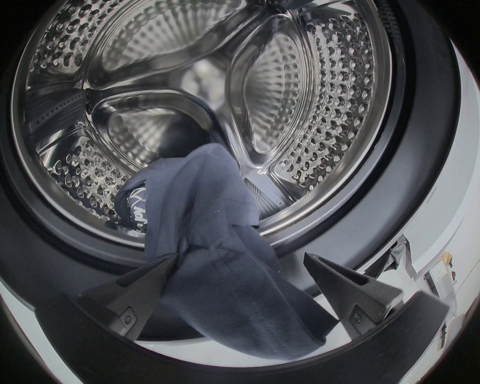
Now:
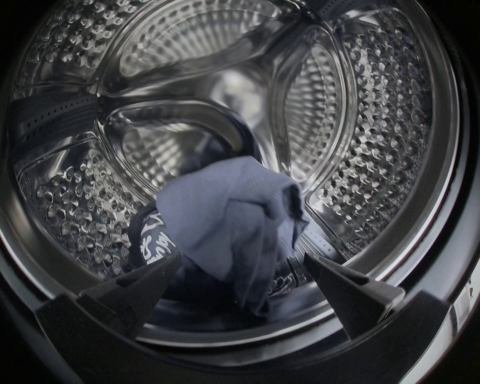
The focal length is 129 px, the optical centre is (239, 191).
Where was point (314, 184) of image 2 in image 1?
[276, 155]
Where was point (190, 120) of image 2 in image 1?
[165, 105]
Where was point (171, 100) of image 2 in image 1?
[148, 90]
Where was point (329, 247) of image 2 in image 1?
[280, 202]
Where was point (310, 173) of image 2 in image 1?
[274, 145]
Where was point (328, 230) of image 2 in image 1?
[284, 191]
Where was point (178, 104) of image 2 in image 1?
[154, 93]
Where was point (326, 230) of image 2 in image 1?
[283, 190]
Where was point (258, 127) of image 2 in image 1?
[223, 107]
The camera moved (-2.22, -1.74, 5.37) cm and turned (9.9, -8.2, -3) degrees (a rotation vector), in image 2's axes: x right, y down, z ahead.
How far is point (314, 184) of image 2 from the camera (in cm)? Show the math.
Same point in image 1: (276, 155)
Lens distortion: too large to triangulate
Depth ≈ 27.9 cm
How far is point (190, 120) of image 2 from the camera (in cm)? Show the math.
Same point in image 1: (165, 105)
Lens distortion: too large to triangulate
Depth ≈ 17.4 cm
